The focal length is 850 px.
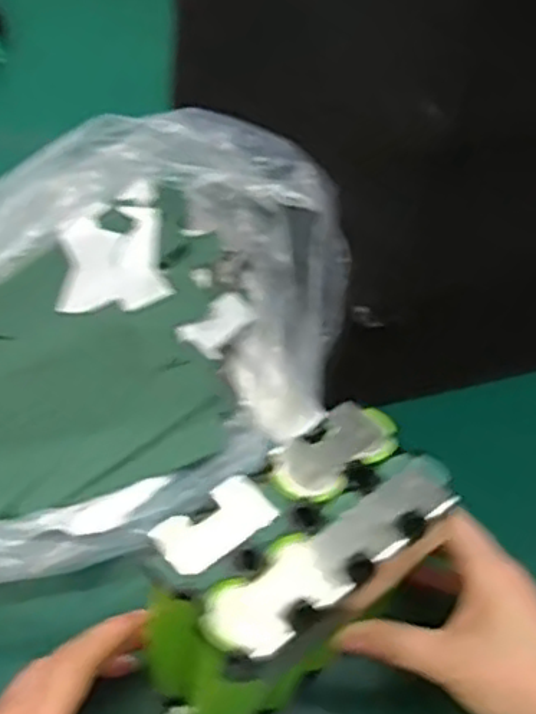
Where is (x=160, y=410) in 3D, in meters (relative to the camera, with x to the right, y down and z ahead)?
(-0.072, 0.036, 0.554)

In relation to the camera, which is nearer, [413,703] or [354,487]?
[354,487]

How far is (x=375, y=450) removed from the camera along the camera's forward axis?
406 mm

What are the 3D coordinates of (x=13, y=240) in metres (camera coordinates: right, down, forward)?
(-0.154, -0.070, 0.506)

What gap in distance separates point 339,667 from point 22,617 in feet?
0.613

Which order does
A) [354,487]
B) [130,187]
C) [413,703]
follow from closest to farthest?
[354,487] → [413,703] → [130,187]

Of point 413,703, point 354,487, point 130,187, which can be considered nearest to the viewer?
point 354,487

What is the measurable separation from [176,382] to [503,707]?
0.907 feet

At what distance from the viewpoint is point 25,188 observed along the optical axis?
1.671ft

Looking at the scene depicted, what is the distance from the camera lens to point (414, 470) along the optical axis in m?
0.402

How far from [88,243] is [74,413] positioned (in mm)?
132

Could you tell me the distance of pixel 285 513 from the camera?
37.8cm

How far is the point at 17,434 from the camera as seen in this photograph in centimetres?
53.1

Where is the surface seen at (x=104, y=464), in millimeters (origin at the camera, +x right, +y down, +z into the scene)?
(-105, 70, 535)

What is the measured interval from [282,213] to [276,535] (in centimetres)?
23.2

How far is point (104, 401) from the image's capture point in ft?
1.808

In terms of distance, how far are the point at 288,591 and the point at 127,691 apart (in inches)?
6.27

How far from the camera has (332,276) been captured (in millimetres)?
513

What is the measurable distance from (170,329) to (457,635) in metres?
0.273

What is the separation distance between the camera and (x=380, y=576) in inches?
14.80

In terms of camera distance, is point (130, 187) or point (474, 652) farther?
point (130, 187)

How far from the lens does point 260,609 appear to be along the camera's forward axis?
34.5 cm
